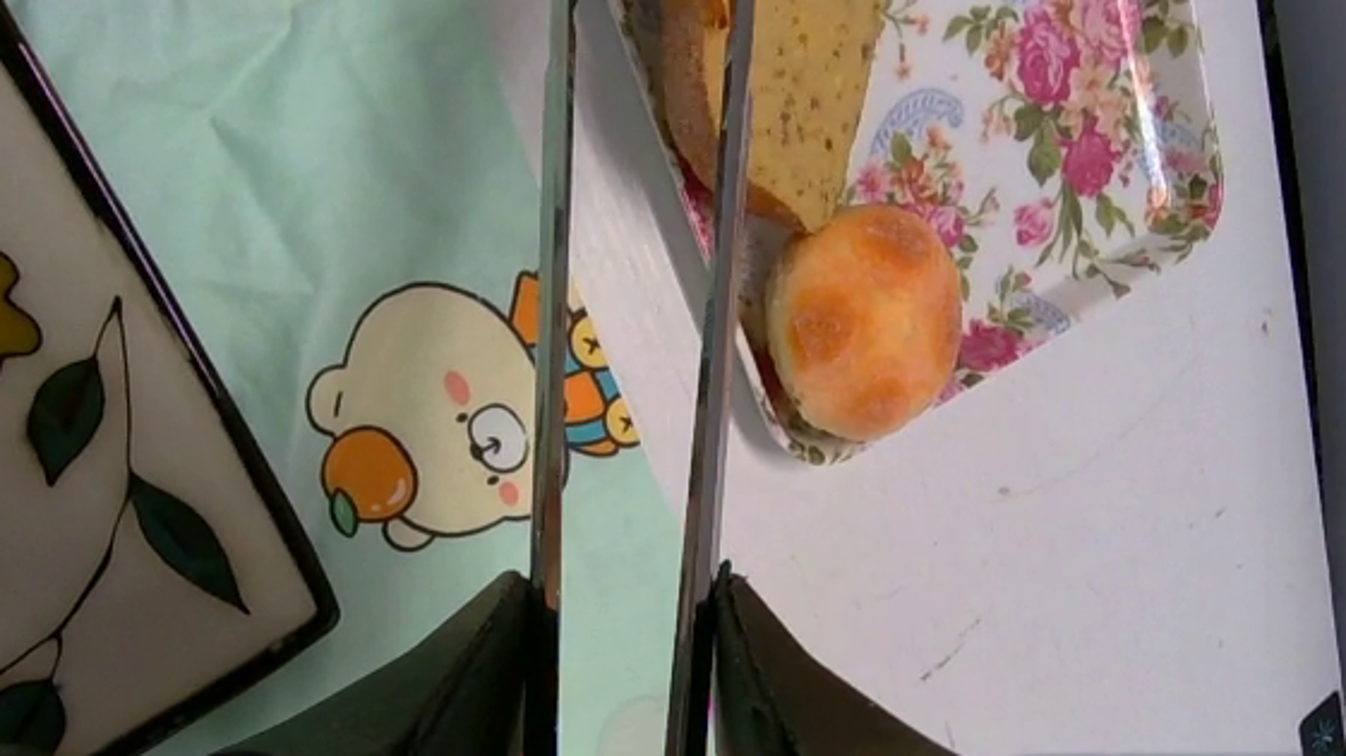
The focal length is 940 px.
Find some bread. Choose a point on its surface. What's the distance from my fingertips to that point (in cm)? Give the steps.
Where the fingertips would meet: at (620, 594), depth ≈ 14.9 cm
Bread: at (864, 308), depth ≈ 26.1 cm
Forward = object depth - fingertip depth = 26.1 - 14.9 = 11.2 cm
Right of the fingertips ≈ 6.3 cm
Down from the fingertips ≈ -6.7 cm
Straight-line distance = √(forward² + right² + down²) = √(11.2² + 6.3² + (-6.7)²) = 14.5 cm
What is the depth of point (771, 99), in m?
0.24
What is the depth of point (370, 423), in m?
0.24
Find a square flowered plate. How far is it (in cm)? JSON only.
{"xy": [109, 565], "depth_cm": 21.4}
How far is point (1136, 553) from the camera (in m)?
0.39
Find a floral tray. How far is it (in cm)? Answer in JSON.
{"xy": [1035, 109], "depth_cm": 32.0}
